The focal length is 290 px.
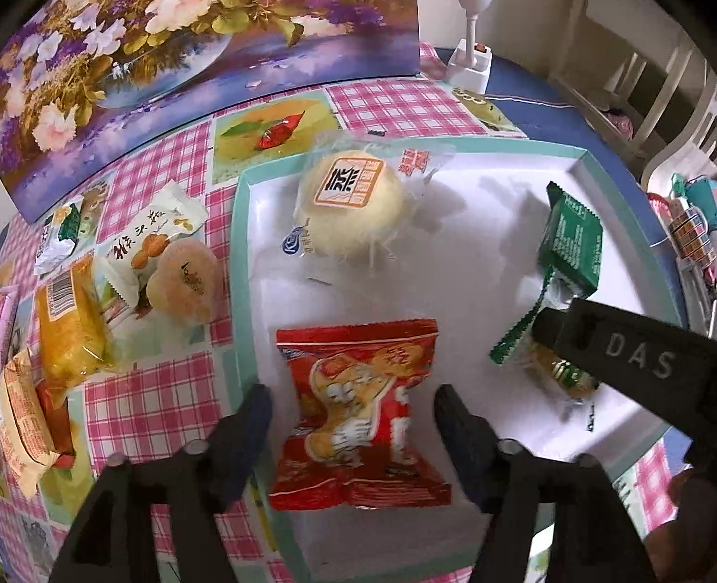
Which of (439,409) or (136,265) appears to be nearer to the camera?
(439,409)

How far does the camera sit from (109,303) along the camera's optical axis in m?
0.162

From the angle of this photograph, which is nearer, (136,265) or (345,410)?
(345,410)

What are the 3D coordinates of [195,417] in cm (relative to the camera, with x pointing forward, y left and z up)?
(13.3, 9.1, -6.9)

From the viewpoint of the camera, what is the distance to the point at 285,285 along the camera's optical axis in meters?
0.161

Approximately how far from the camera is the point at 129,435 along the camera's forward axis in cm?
12.5

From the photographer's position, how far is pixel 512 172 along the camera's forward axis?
0.202m

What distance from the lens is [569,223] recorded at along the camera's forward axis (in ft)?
0.493

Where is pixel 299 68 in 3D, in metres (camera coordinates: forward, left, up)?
(0.242, 0.060, 0.240)

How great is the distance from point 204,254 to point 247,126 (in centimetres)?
15.9

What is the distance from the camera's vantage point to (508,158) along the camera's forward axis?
195 mm

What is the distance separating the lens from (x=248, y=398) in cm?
9.7

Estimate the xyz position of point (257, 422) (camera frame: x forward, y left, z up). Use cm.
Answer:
(8.8, 3.4, -4.4)

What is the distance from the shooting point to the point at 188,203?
0.176 m

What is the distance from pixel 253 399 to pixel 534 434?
144mm

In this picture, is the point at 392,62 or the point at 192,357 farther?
the point at 392,62

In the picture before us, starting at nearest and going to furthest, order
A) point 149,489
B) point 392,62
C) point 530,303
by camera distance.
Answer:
1. point 149,489
2. point 530,303
3. point 392,62

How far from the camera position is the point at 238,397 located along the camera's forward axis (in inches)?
5.47

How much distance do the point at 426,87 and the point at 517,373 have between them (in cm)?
29.7

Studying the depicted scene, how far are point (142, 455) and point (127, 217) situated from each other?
0.197 meters

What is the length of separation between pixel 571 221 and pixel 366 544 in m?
0.224

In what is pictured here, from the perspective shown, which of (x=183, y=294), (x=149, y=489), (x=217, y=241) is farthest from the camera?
(x=217, y=241)

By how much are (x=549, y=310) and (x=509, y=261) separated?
50mm
